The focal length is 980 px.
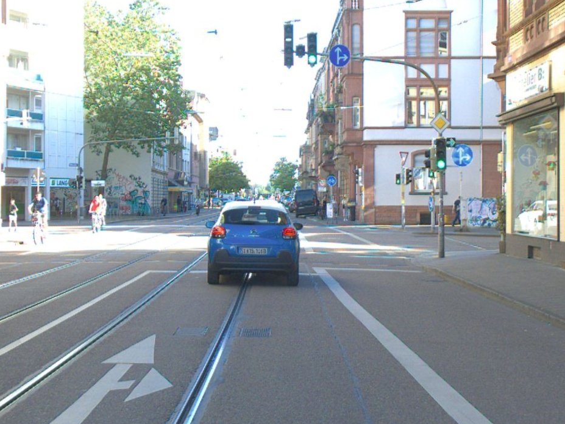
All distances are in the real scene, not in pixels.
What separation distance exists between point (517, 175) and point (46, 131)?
54.2 metres

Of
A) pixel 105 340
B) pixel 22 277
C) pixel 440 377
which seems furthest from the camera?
pixel 22 277

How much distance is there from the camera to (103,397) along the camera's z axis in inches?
300

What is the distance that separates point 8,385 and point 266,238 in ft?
31.1

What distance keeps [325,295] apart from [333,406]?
27.7 feet

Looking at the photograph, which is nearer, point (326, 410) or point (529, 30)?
point (326, 410)

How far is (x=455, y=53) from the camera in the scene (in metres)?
59.9

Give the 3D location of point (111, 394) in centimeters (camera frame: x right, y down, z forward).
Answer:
(-136, 138, 784)

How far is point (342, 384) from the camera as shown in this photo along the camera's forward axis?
27.1 feet

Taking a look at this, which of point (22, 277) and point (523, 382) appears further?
point (22, 277)

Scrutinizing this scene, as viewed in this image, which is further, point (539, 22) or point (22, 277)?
point (539, 22)

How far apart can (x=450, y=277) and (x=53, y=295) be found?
846 cm

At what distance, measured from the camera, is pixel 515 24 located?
964 inches

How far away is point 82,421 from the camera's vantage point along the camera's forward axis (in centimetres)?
690

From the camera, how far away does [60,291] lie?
17.0 metres

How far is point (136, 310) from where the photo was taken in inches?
539

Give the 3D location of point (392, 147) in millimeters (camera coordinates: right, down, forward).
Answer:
(6688, -3701, 59876)

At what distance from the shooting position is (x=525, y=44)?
23.6 meters

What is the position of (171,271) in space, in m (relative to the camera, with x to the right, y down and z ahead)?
(-2.33, 1.19, 20.61)

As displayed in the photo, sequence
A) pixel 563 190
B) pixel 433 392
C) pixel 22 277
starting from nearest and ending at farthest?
pixel 433 392
pixel 22 277
pixel 563 190

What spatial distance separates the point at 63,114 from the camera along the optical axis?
7780cm

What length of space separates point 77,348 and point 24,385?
2.18 meters

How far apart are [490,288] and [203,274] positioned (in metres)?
5.79
